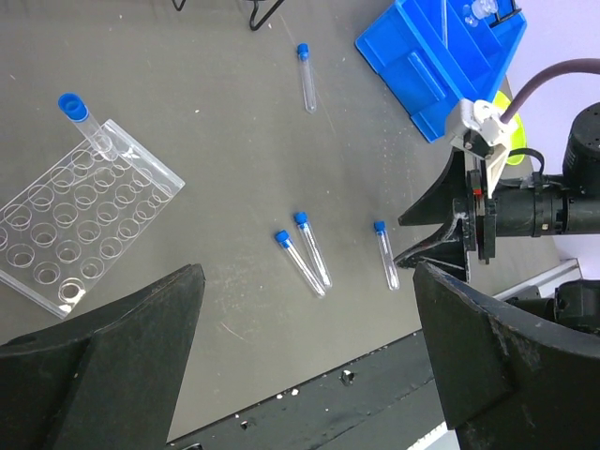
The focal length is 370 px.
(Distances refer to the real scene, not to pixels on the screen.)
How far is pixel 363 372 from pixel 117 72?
38.8 cm

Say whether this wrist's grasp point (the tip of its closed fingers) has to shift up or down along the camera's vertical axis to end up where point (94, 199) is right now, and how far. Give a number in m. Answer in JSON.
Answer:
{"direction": "up", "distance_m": 0.040}

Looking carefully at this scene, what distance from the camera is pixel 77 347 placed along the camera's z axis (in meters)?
0.070

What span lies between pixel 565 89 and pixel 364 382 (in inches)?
28.62

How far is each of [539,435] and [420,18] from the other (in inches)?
22.41

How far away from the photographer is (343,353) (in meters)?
0.398

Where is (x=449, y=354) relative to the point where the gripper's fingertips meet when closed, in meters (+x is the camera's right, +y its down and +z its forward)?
(0.043, 0.020, -0.038)

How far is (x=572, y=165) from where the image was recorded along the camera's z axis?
0.935 ft

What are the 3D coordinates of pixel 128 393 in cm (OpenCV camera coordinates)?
(-4.3, 4.1, 8.9)

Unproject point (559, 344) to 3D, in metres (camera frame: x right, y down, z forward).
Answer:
(0.047, 0.022, 0.067)

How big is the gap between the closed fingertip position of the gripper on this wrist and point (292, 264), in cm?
23.7

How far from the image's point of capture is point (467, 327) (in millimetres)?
99

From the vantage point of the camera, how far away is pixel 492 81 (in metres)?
0.554

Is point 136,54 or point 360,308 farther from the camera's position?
point 360,308

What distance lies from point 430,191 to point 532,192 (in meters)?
0.101

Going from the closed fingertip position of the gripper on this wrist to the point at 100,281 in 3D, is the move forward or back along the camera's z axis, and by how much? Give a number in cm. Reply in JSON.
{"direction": "forward", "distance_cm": 13.7}

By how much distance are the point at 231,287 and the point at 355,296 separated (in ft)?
0.502

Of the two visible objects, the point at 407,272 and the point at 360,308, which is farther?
the point at 407,272

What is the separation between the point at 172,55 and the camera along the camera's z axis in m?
0.356

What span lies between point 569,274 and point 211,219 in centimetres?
75.2

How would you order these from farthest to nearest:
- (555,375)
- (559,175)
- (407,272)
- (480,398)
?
(407,272) → (559,175) → (480,398) → (555,375)

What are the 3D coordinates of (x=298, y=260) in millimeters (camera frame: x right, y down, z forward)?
(-7, 36, 389)

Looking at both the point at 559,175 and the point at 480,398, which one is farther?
the point at 559,175

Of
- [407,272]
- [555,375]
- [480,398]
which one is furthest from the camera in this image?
[407,272]

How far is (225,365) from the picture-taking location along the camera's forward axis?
1.069 ft

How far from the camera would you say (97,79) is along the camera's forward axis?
31.3 centimetres

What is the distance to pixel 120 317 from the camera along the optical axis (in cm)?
9.0
